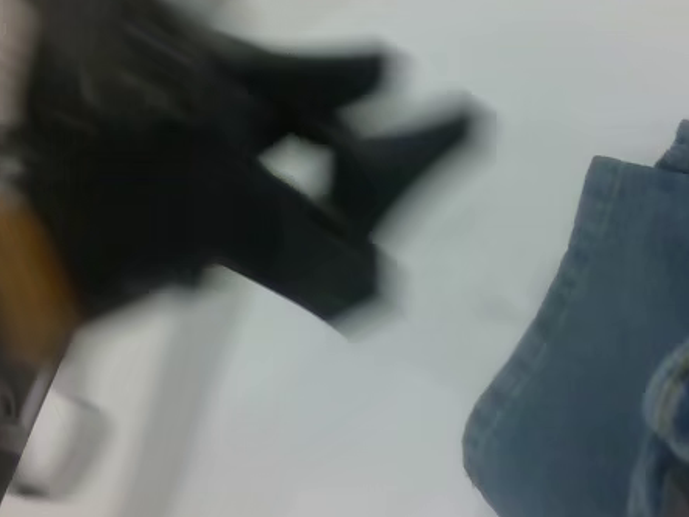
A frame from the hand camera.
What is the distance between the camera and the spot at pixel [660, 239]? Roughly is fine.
17 in.
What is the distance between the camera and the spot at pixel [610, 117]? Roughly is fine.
19 in.
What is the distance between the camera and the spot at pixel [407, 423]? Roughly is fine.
20 in.
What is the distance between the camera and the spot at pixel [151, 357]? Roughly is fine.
29 in.
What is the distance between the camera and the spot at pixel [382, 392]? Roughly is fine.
21 in.
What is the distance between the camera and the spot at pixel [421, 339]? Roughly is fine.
20 in.
